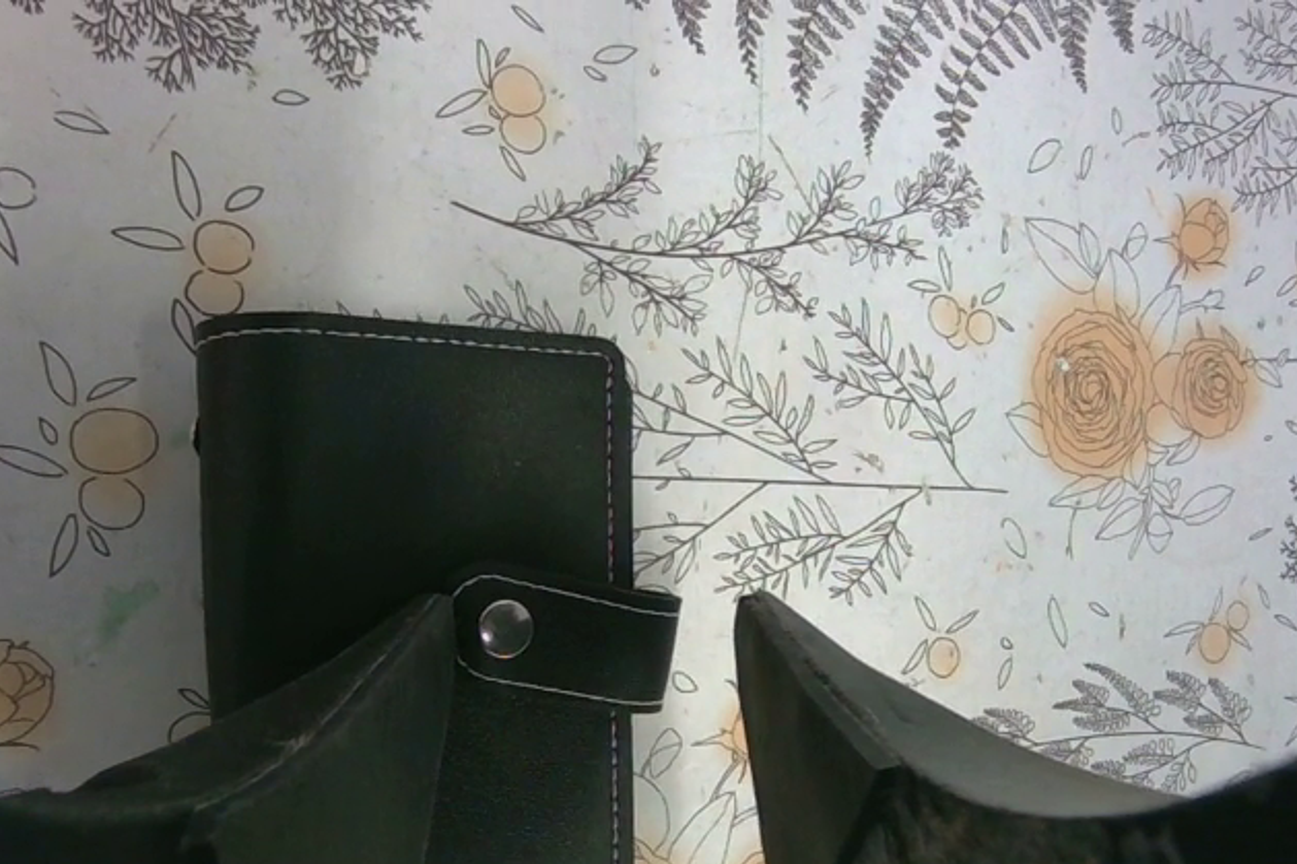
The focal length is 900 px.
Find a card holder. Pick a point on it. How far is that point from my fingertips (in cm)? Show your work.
Where the fingertips would meet: pixel (593, 615), depth ~ 14.9 cm
Card holder: pixel (417, 444), depth ~ 14.2 cm
Ahead = object depth - fingertip depth = 14.2 - 14.9 = -0.7 cm
Right of the fingertips ~ -2.8 cm
Down from the fingertips ~ -2.8 cm
Distance = sqrt(ahead**2 + right**2 + down**2) = sqrt((-0.7)**2 + (-2.8)**2 + (-2.8)**2) = 4.0 cm
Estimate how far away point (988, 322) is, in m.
0.205
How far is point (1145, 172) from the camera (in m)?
0.221
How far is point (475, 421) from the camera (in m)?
0.147
